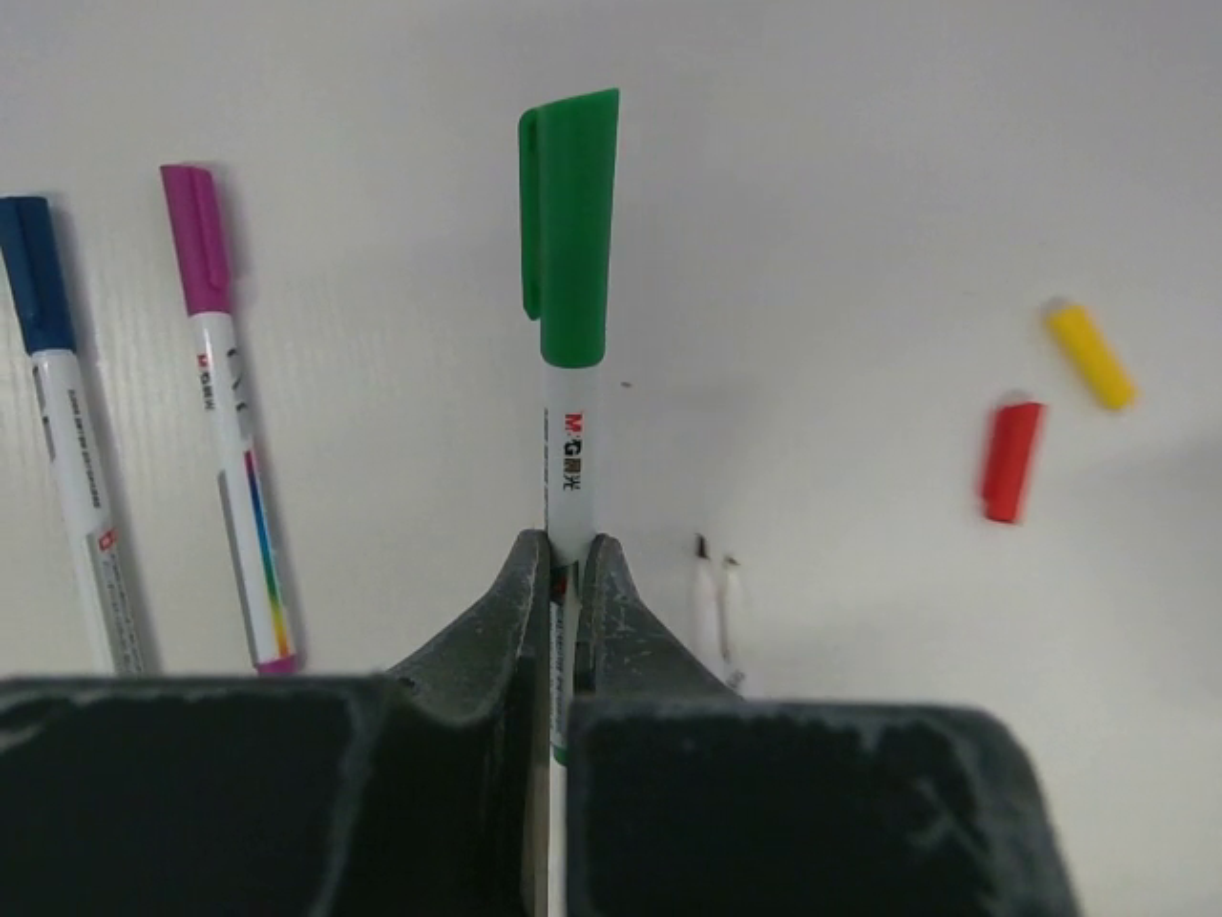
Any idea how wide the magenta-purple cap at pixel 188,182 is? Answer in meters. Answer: Somewhere near 0.012 m.
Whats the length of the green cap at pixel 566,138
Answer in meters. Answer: I'd guess 0.039 m.
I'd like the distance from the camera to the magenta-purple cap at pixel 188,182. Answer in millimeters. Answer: 194 mm from the camera.
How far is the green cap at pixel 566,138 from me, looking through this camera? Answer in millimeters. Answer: 104 mm from the camera.
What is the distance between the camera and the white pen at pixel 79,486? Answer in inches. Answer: Looks like 7.3 in.
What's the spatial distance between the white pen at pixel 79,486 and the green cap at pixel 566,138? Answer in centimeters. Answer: roughly 15.8 cm
